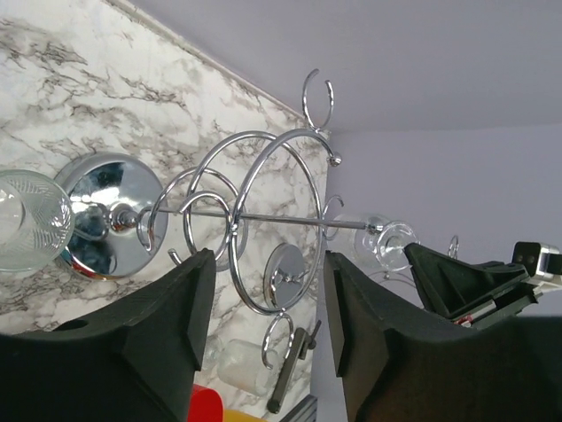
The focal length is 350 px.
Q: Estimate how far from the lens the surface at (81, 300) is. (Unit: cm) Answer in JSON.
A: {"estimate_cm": 38.1}
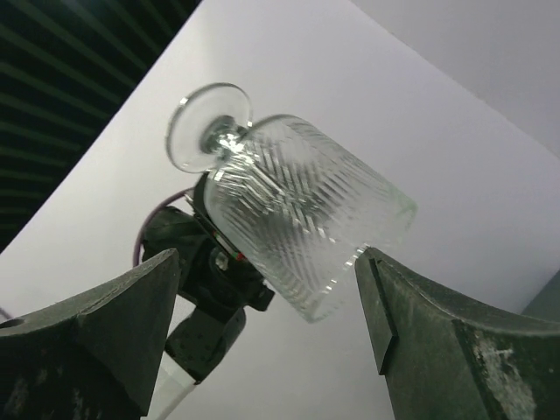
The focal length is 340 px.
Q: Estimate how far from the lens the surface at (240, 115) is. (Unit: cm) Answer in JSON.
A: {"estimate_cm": 20.0}
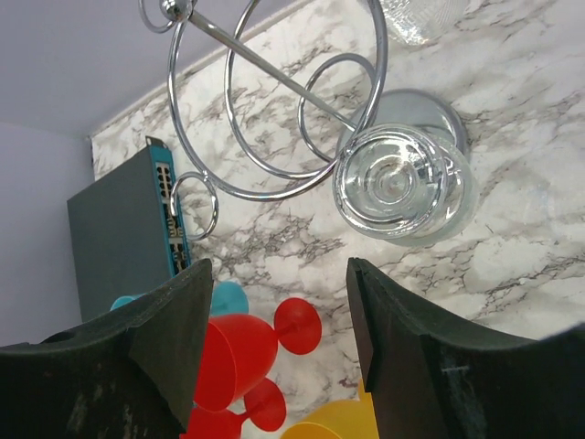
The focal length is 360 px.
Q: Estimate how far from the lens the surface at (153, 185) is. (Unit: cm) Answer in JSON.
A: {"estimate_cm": 58.1}
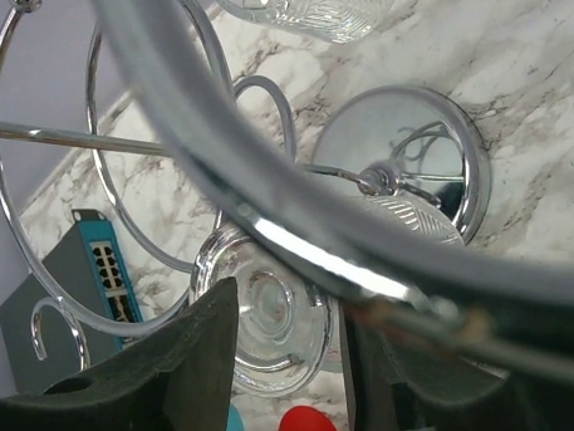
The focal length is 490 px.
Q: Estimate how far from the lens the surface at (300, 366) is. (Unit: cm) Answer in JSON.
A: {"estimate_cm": 14.6}
